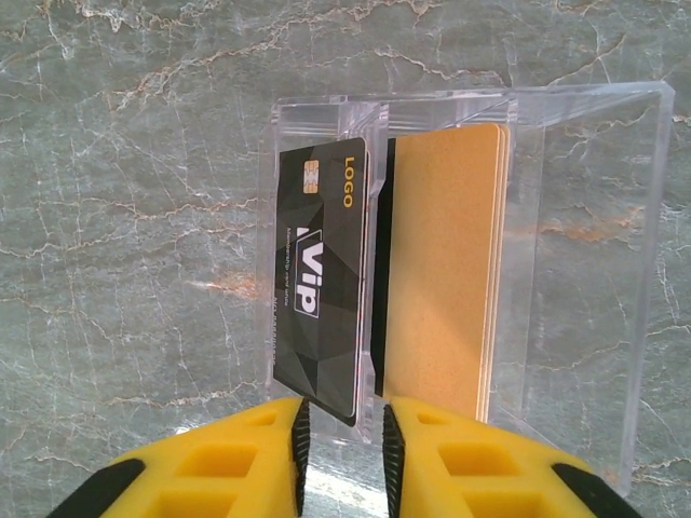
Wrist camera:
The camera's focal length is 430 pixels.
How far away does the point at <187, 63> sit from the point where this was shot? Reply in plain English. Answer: Around 17.4 cm.
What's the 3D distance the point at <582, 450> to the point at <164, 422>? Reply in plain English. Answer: My estimate is 17.7 cm.
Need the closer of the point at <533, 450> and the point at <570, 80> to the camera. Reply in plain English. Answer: I'd say the point at <533, 450>.
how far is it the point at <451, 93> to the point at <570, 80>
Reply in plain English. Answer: Looks like 4.4 cm.
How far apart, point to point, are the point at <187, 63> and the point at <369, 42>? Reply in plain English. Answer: About 7.5 cm.
